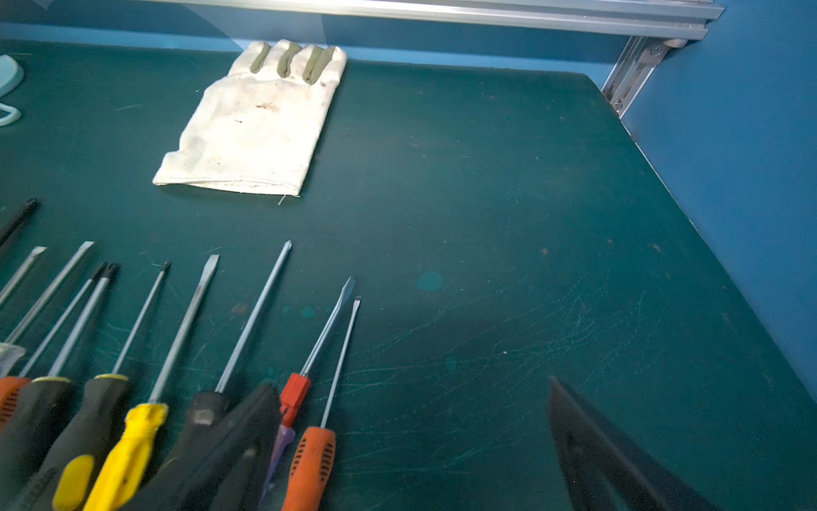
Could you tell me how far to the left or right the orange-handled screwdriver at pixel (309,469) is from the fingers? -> Left by 2.0 in
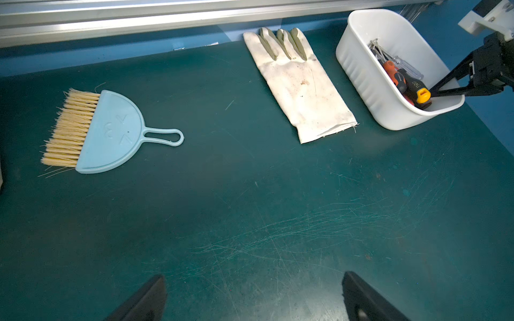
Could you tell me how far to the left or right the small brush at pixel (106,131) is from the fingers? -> Left by 7.7 in
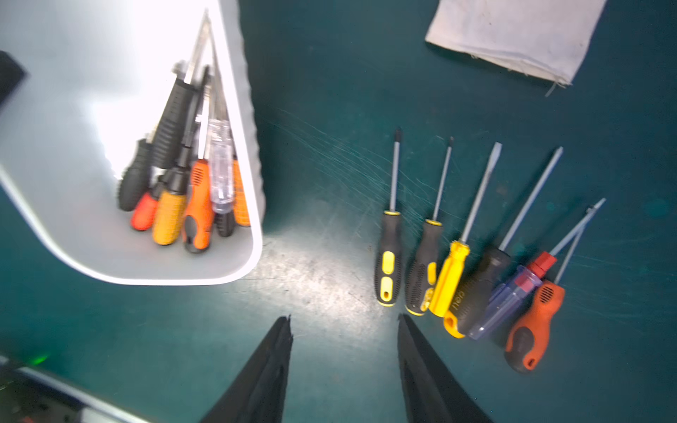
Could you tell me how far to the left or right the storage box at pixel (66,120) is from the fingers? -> Left by 10.4 in
